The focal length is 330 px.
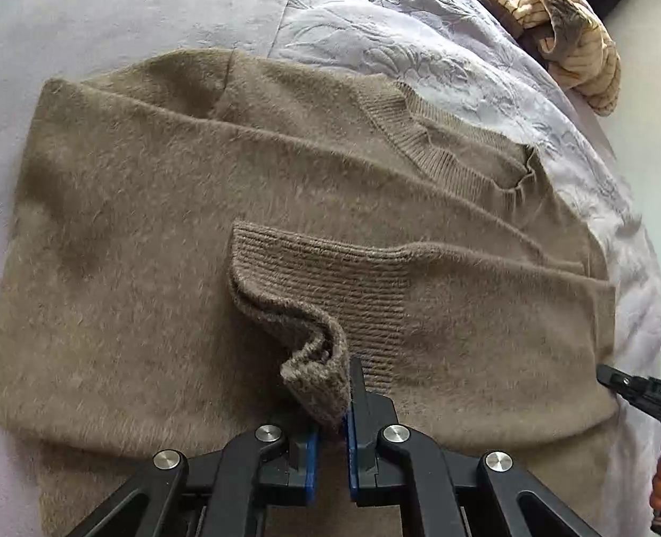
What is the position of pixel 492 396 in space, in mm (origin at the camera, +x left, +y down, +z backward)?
(-85, 66, -147)

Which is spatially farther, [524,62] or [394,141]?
[524,62]

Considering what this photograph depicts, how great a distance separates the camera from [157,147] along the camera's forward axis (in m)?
0.115

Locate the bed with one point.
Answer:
(64, 27)

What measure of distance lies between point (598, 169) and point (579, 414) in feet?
0.992

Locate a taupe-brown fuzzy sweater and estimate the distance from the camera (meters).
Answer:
(161, 218), 0.109 meters

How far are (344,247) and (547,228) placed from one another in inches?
7.33

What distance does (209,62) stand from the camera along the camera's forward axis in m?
0.132

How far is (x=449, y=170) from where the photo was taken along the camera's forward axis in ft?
0.576

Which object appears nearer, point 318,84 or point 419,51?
point 318,84

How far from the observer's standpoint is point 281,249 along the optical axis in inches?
4.87

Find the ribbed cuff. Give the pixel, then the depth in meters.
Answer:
[315, 378], 0.084 meters

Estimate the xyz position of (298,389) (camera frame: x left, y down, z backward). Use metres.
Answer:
(0.009, 0.032, -0.083)

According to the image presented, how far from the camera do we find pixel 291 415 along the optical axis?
0.288 ft

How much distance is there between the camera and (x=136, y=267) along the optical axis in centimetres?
10.1

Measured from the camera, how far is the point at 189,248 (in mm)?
111

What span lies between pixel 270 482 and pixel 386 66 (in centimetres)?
23.6

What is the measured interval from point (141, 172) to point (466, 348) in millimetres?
166

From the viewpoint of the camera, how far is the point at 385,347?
13.0 centimetres

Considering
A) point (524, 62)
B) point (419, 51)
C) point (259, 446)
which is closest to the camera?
point (259, 446)
